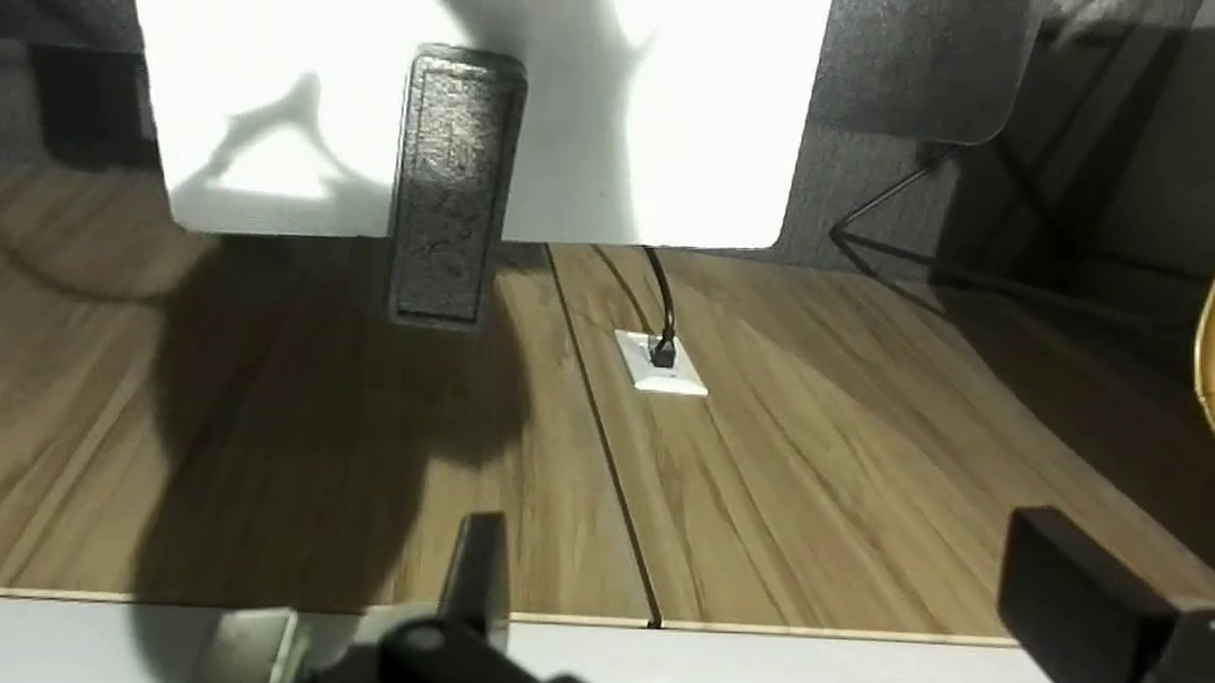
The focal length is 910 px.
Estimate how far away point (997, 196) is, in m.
1.336
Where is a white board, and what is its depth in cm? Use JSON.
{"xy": [717, 162], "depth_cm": 44.9}
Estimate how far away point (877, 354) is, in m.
1.122
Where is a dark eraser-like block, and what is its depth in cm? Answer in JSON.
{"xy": [459, 186], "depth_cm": 42.0}
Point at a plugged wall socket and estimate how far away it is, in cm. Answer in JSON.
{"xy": [662, 363], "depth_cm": 101.3}
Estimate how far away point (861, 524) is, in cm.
80.1
